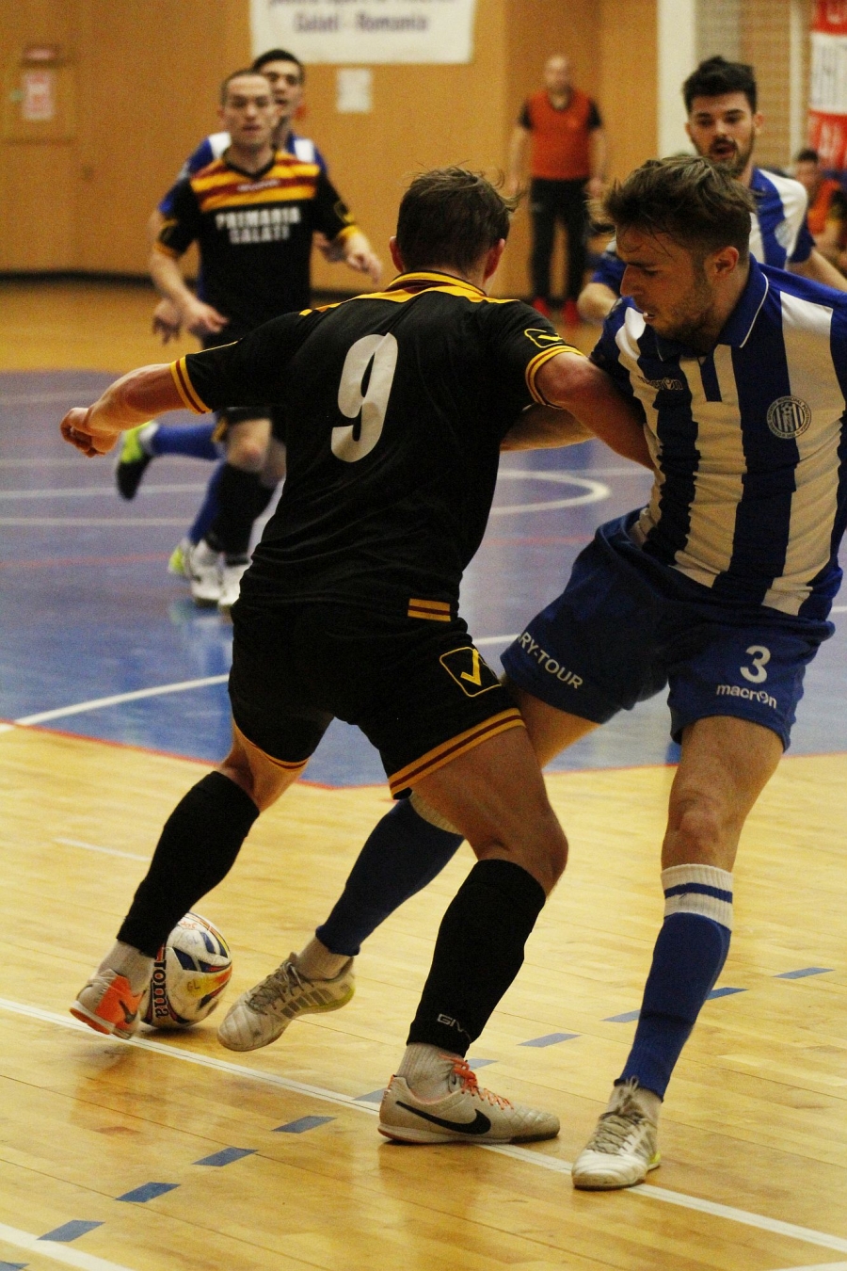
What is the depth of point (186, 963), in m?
7.996
